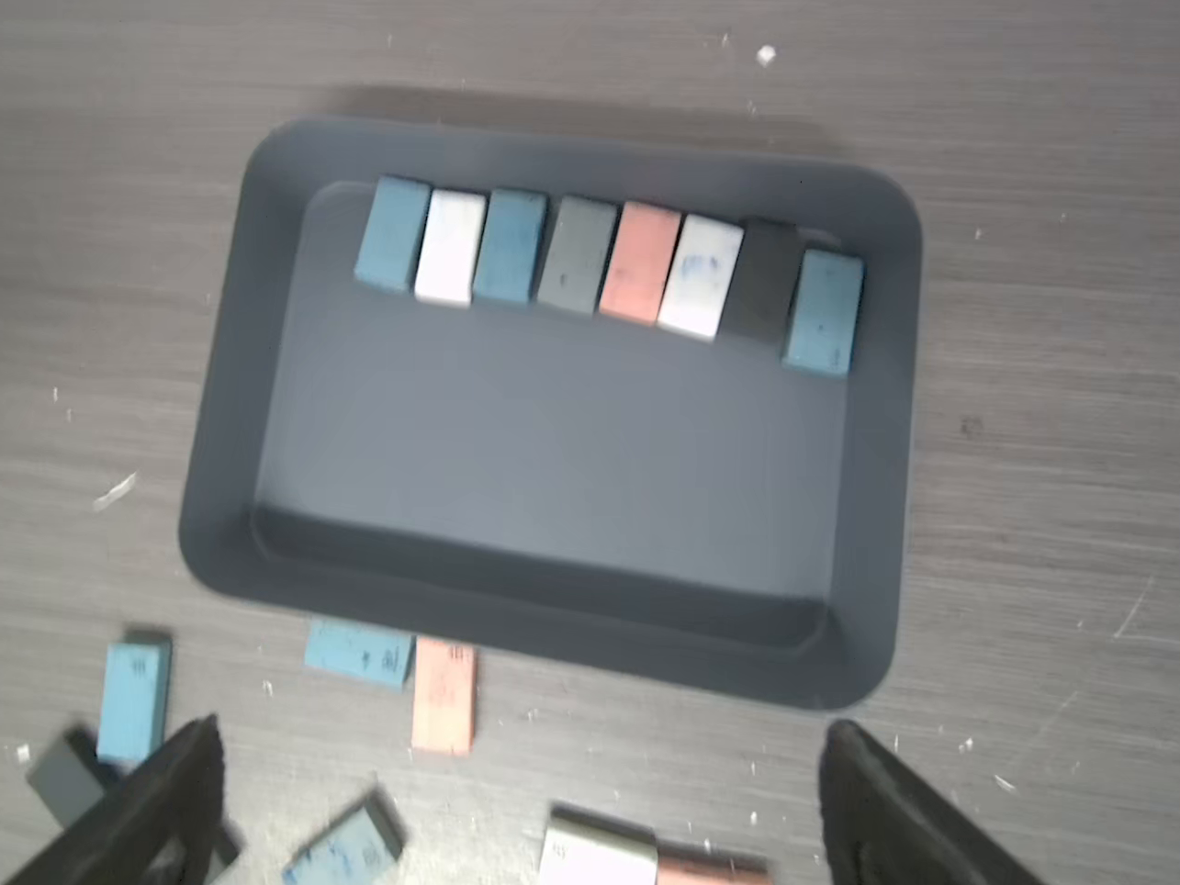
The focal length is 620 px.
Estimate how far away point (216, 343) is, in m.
0.26
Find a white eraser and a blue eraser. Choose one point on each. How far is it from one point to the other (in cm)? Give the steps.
White eraser: at (455, 211), depth ≈ 27.9 cm
Blue eraser: at (822, 326), depth ≈ 25.4 cm
Gap across the image ≈ 16.3 cm
Depth gap = 27.9 - 25.4 = 2.5 cm
Straight-line distance = √(gap across the image² + depth gap²) = √(16.3² + 2.5²) = 16.5 cm
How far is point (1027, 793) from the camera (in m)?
0.24
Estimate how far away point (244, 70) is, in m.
0.32
